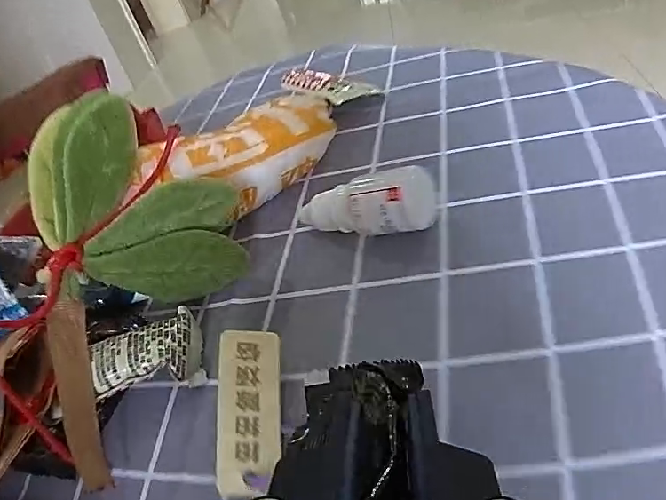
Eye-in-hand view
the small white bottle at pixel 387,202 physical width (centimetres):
2
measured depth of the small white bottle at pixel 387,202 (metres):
0.20
